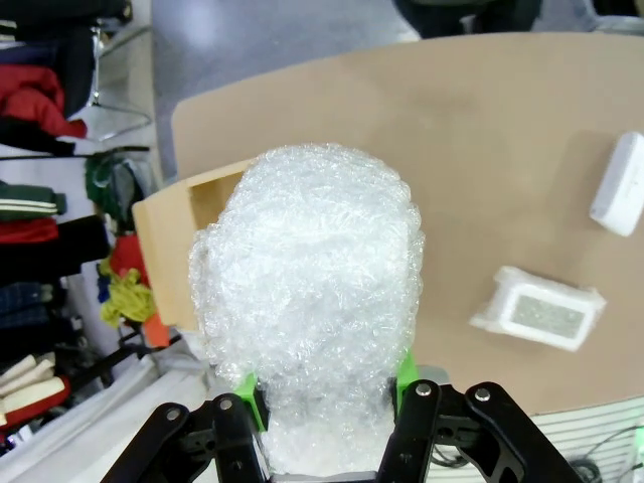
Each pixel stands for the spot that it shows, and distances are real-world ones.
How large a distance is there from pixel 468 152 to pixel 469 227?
0.10 metres

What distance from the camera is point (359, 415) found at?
0.13m

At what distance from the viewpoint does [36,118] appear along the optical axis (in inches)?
49.59

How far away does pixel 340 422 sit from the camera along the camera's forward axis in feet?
0.42

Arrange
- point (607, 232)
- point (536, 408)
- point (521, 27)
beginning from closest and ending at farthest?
point (607, 232), point (536, 408), point (521, 27)

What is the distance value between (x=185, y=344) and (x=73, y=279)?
998 mm

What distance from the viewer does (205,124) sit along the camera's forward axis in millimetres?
573

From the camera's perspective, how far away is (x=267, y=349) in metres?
0.12

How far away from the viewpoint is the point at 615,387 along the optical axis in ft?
1.48

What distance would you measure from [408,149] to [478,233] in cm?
15.4

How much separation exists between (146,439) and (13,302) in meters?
1.32

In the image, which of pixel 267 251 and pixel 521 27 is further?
pixel 521 27

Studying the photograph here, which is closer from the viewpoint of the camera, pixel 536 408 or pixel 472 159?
pixel 472 159

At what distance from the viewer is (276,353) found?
0.391 ft

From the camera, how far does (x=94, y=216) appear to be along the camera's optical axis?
1506 mm

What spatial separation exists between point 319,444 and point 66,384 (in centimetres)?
158.0

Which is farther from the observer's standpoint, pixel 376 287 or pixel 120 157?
pixel 120 157

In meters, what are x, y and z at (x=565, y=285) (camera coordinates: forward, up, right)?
(0.442, -0.054, 0.341)

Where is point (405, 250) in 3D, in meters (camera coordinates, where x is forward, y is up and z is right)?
(0.116, -0.001, 0.026)

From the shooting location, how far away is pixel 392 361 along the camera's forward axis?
0.12 meters

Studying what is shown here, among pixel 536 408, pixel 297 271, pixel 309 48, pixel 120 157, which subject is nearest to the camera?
pixel 297 271

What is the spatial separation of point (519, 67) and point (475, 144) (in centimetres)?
13.4

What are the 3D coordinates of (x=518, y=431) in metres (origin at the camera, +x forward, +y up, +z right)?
(0.081, -0.050, 0.052)
